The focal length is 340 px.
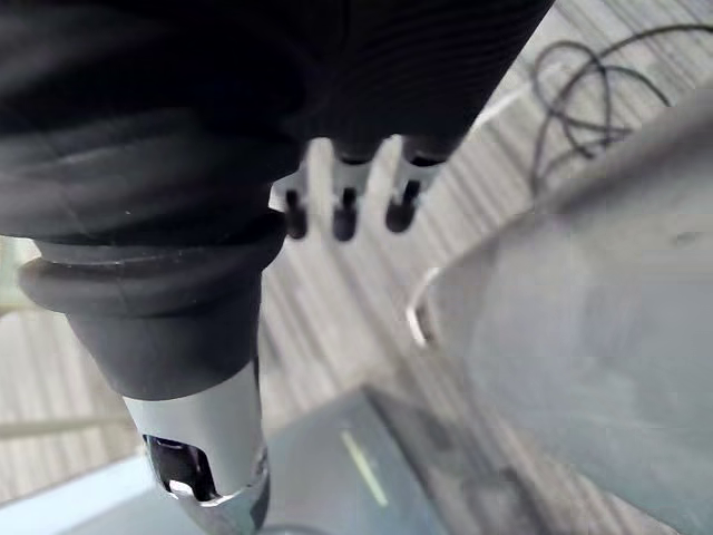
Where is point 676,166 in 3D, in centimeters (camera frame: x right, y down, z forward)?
(11.3, -3.9, 11.3)

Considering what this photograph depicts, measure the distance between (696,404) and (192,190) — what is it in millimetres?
153

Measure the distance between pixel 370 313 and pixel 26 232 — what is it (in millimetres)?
554

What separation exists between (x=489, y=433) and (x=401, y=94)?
53.6 centimetres

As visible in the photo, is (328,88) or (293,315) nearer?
(328,88)

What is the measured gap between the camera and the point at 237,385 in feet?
0.229

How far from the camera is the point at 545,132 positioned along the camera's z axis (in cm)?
47.6

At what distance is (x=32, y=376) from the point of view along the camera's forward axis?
3.514 ft

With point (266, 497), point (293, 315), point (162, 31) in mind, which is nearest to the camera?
point (162, 31)

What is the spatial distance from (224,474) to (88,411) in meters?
1.165

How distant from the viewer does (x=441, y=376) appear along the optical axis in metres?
0.529

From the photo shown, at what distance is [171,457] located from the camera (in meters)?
0.068

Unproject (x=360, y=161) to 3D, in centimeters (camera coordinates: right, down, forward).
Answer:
(0.5, -4.9, 13.6)

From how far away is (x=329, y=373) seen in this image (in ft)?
2.041

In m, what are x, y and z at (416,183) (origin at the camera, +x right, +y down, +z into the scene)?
(0.031, -0.044, 0.151)

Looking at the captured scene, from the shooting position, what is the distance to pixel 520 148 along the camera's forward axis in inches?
19.30

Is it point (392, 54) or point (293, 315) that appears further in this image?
point (293, 315)

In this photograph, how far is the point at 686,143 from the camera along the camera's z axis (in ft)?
0.378

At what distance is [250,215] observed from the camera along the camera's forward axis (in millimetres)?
58

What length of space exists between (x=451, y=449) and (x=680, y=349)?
48.0 centimetres

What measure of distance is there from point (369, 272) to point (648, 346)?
1.584ft

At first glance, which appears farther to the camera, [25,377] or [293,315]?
[25,377]

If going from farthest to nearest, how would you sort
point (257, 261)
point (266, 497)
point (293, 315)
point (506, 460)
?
point (293, 315)
point (506, 460)
point (266, 497)
point (257, 261)
